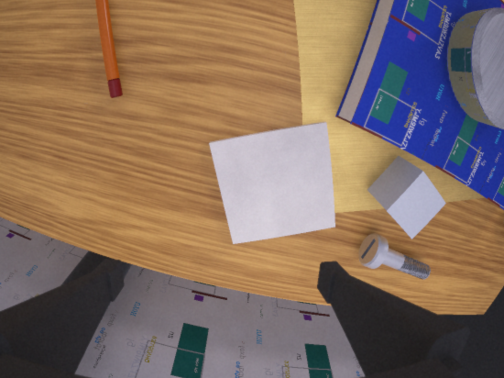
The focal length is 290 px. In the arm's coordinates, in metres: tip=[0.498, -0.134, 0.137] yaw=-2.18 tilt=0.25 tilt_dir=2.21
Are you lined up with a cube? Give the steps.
Cube: at (407, 195)
Spot straight below the gripper: (232, 192)
Error right in the picture ~ 0.129 m
Error up in the picture ~ 0.018 m
Picture right, in the arm's axes = (cos(yaw), sin(yaw)) = (cos(-2.18), sin(-2.18)) = (-0.572, -0.820)
Picture up, in the arm's axes = (-sin(yaw), cos(yaw)) = (0.820, -0.572)
Move = error right * picture right + error up * picture up = 0.129 * (-0.572, -0.820) + 0.018 * (0.820, -0.572) = (-0.059, -0.116) m
New position = tip + move = (0.498, -0.134) + (-0.059, -0.116) = (0.439, -0.250) m
Length of the move = sqrt((-0.059)**2 + (-0.116)**2) = 0.130 m
Lined up (within 0.02 m)? 0.130 >= 0.02, so no
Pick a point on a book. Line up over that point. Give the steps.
Book: at (418, 83)
Spot straight below the gripper: (232, 192)
Error right in the picture ~ 0.126 m
Error up in the picture ~ 0.096 m
Picture right, in the arm's axes = (cos(yaw), sin(yaw)) = (cos(-2.18), sin(-2.18)) = (-0.572, -0.820)
Picture up, in the arm's axes = (-sin(yaw), cos(yaw)) = (0.820, -0.572)
Move = error right * picture right + error up * picture up = 0.126 * (-0.572, -0.820) + 0.096 * (0.820, -0.572) = (0.007, -0.158) m
New position = tip + move = (0.498, -0.134) + (0.007, -0.158) = (0.505, -0.292) m
Length of the move = sqrt(0.007**2 + (-0.158)**2) = 0.158 m
Lined up to begin with (within 0.02 m)? 0.158 >= 0.02, so no
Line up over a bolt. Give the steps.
Bolt: at (379, 252)
Spot straight below the gripper: (232, 192)
Error right in the picture ~ 0.126 m
Error up in the picture ~ -0.039 m
Picture right, in the arm's axes = (cos(yaw), sin(yaw)) = (cos(-2.18), sin(-2.18)) = (-0.572, -0.820)
Picture up, in the arm's axes = (-sin(yaw), cos(yaw)) = (0.820, -0.572)
Move = error right * picture right + error up * picture up = 0.126 * (-0.572, -0.820) + (-0.039) * (0.820, -0.572) = (-0.104, -0.081) m
New position = tip + move = (0.498, -0.134) + (-0.104, -0.081) = (0.394, -0.215) m
Length of the move = sqrt((-0.104)**2 + (-0.081)**2) = 0.132 m
Lined up to begin with (within 0.02 m)? 0.132 >= 0.02, so no
